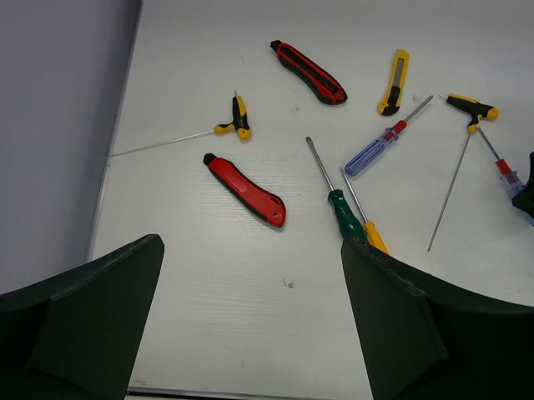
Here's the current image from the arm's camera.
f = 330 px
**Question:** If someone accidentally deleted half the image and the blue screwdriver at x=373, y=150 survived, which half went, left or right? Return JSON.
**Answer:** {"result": "left"}

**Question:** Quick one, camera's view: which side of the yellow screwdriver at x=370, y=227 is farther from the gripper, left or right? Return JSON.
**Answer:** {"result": "right"}

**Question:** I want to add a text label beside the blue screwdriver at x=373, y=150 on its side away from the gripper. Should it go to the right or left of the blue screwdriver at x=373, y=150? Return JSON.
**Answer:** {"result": "right"}

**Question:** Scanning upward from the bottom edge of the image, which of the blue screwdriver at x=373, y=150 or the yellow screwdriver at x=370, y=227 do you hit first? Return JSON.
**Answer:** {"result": "the yellow screwdriver"}

